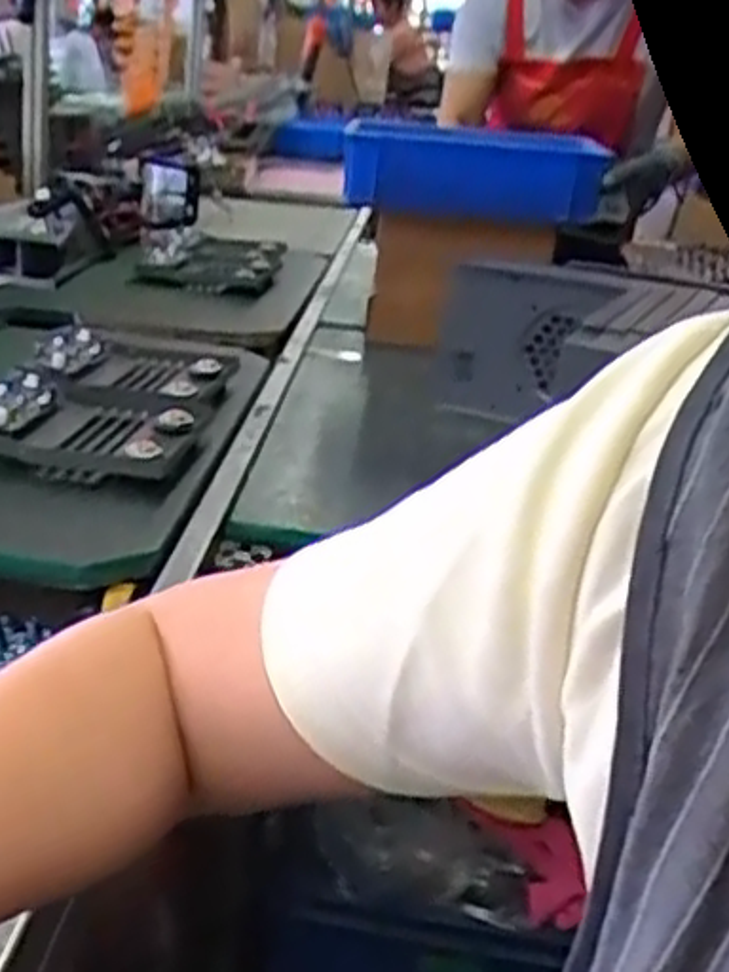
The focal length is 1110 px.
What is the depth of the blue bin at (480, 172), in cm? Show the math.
Edges: (343, 160), (602, 184)
True span: about 31.4 cm
Apparent span = sqrt((602 - 343)^2 + (184 - 160)^2) = 260 px
Distance from the camera = focal length * true span / apparent span = 1110 * 31.4 / 260 = 134.1 cm
